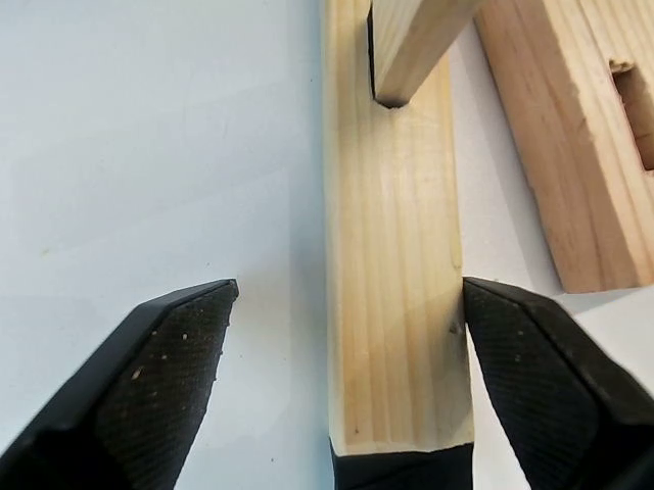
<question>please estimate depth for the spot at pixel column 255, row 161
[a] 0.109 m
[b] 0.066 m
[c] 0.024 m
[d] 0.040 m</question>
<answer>a</answer>
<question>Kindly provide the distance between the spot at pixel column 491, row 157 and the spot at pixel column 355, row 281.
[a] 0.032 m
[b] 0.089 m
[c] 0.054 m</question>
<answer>b</answer>
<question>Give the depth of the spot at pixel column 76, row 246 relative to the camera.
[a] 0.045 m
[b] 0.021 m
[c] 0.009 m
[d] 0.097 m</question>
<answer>d</answer>
